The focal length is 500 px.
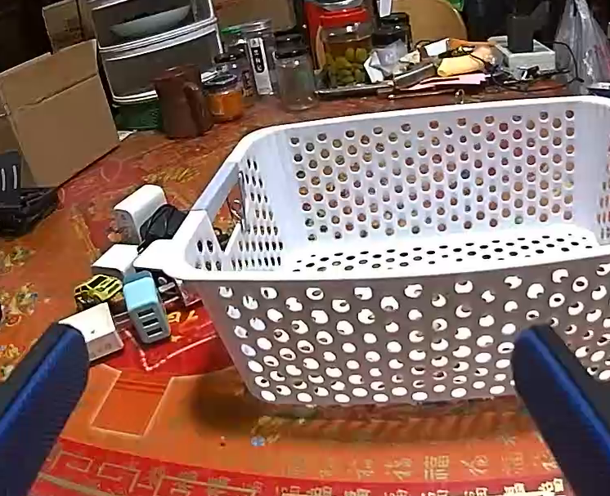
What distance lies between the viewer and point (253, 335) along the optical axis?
275 mm

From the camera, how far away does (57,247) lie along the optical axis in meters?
0.58

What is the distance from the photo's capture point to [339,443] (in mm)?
299

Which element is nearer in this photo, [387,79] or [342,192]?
[342,192]

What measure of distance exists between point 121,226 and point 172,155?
29.5cm

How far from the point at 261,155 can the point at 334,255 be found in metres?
0.11

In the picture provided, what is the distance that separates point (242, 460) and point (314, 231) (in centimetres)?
22.6

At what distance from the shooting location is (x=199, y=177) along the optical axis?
685 mm

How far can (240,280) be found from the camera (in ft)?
0.81

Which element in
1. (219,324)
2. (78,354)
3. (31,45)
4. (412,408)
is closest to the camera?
(78,354)

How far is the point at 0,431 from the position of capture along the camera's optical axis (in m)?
0.08

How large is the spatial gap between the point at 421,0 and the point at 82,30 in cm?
96.6

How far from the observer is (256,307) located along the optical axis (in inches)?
10.17

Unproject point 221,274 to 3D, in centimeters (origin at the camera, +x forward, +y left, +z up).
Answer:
(25.2, 4.2, -1.4)

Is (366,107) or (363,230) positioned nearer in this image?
(363,230)

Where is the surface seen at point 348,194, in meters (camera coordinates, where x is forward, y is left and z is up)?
(0.445, -0.039, 0.047)

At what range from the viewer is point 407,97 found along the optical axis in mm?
805

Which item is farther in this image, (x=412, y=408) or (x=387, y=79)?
(x=387, y=79)

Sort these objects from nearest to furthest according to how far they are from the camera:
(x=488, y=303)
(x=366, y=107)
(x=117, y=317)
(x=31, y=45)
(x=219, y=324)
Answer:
(x=488, y=303)
(x=219, y=324)
(x=117, y=317)
(x=366, y=107)
(x=31, y=45)

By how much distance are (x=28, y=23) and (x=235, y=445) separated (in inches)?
56.46

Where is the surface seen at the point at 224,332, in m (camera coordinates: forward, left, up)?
(0.281, 0.045, -0.049)

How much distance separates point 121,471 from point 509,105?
15.54 inches

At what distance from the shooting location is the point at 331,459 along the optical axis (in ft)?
0.95
